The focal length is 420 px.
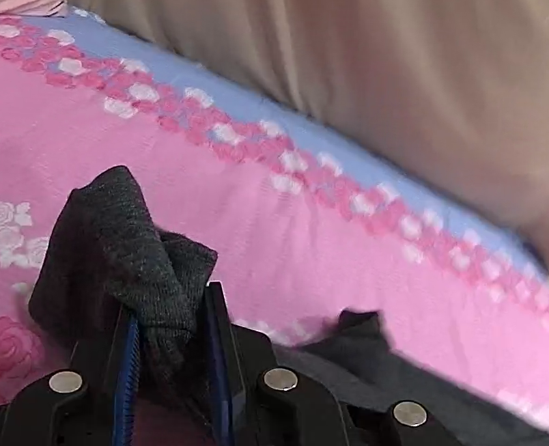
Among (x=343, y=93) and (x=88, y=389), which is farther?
(x=343, y=93)

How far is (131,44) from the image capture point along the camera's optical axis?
0.549 metres

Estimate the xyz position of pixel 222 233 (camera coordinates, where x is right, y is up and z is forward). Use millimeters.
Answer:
(-45, -9, 360)

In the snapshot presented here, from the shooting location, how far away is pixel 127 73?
47.8 cm

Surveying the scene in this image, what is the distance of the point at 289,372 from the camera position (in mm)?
86

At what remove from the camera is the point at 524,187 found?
0.645 metres

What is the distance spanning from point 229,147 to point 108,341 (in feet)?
1.298

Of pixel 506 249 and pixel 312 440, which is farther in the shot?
pixel 506 249

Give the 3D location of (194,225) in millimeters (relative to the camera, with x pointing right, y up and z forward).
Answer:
(-67, -2, 348)

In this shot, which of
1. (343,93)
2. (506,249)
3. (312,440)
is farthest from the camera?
(506,249)

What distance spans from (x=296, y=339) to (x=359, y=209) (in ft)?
0.830

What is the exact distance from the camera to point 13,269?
224mm

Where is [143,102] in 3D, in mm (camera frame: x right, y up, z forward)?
(-145, 137, 445)

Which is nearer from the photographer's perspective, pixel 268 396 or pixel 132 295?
pixel 268 396

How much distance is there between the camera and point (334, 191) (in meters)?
0.529

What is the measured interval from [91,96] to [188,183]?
14.8 centimetres

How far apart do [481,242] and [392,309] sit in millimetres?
371

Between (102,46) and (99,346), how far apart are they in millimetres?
526

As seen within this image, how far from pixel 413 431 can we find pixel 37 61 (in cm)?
48.5

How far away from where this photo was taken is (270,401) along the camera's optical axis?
0.260 ft

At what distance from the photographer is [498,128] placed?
555 millimetres

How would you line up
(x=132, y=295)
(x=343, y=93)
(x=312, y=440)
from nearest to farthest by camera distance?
(x=312, y=440) → (x=132, y=295) → (x=343, y=93)

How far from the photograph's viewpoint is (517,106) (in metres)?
0.525
